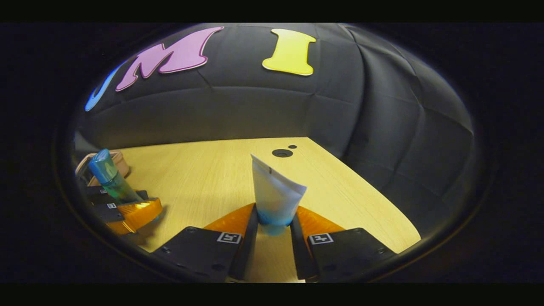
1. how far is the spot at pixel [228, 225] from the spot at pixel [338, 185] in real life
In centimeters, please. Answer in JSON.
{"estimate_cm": 22.9}
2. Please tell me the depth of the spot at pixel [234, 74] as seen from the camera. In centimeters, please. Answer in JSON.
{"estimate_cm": 30.2}
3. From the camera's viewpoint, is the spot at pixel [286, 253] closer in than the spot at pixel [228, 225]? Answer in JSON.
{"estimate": false}
